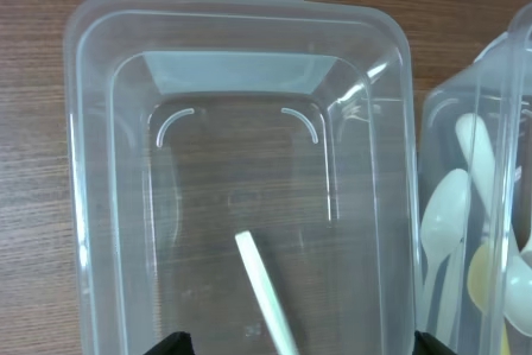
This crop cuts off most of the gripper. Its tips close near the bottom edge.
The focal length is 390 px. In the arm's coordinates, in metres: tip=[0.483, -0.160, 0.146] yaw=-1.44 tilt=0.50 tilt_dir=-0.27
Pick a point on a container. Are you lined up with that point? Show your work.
Container: at (239, 99)
Going straight down, the gripper lands at: (252, 266)
Gap right in the picture: about -0.010 m
Gap up in the picture: about 0.105 m
Picture right, in the arm's axes = (cos(yaw), sin(yaw)) = (cos(-1.44), sin(-1.44)) = (0.130, -0.991)
Picture up, in the arm's axes = (-sin(yaw), cos(yaw)) = (0.991, 0.130)
Move = gap right * picture right + gap up * picture up = -0.010 * (0.130, -0.991) + 0.105 * (0.991, 0.130) = (0.103, 0.024) m
Target = tip + move = (0.483, -0.160) + (0.103, 0.024) = (0.586, -0.136) m
Distance to move = sqrt(0.103^2 + 0.024^2) = 0.106 m
Lined up (within 0.02 m)? 0.106 >= 0.02, so no
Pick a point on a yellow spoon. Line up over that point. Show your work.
Yellow spoon: at (479, 262)
Going straight down, the gripper lands at: (252, 266)
Gap right in the picture: about 0.155 m
Gap up in the picture: about 0.002 m
Picture right, in the arm's axes = (cos(yaw), sin(yaw)) = (cos(-1.44), sin(-1.44)) = (0.130, -0.991)
Picture up, in the arm's axes = (-sin(yaw), cos(yaw)) = (0.991, 0.130)
Move = gap right * picture right + gap up * picture up = 0.155 * (0.130, -0.991) + 0.002 * (0.991, 0.130) = (0.022, -0.153) m
Target = tip + move = (0.483, -0.160) + (0.022, -0.153) = (0.505, -0.313) m
Distance to move = sqrt(0.022^2 + (-0.153)^2) = 0.155 m
Already lined up (within 0.02 m)? 0.155 >= 0.02, so no
